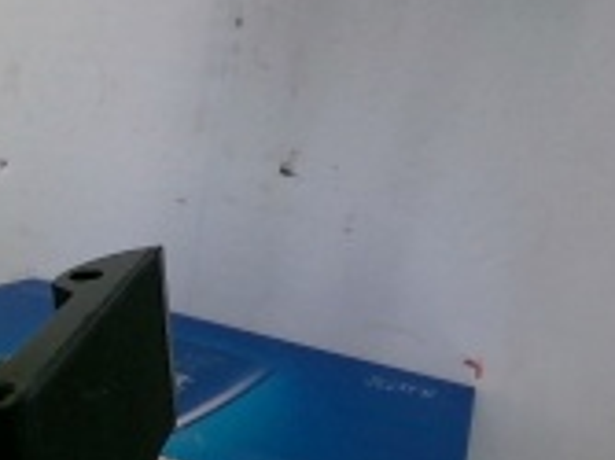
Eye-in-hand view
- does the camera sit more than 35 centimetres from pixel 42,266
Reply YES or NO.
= YES
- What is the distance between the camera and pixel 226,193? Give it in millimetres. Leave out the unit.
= 414
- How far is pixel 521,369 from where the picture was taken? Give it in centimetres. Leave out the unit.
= 38.5
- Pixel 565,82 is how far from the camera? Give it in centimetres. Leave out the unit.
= 36.9
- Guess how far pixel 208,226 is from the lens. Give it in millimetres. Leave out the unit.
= 417
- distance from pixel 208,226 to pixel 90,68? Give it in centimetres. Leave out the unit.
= 10.1
